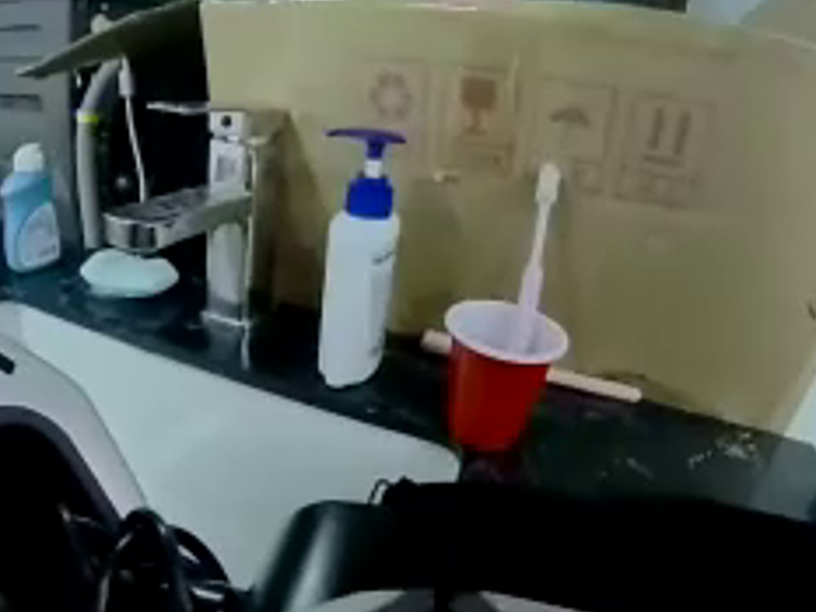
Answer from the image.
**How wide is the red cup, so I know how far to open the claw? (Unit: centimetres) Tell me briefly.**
5.6 cm

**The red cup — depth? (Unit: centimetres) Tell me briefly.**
It's about 30.6 cm away.

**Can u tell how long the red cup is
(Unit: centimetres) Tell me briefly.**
9.4 cm, roughly.

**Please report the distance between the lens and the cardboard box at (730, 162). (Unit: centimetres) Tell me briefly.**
30.2 cm or so.

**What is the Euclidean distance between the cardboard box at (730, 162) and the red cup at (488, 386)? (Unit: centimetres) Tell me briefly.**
approx 20.7 cm

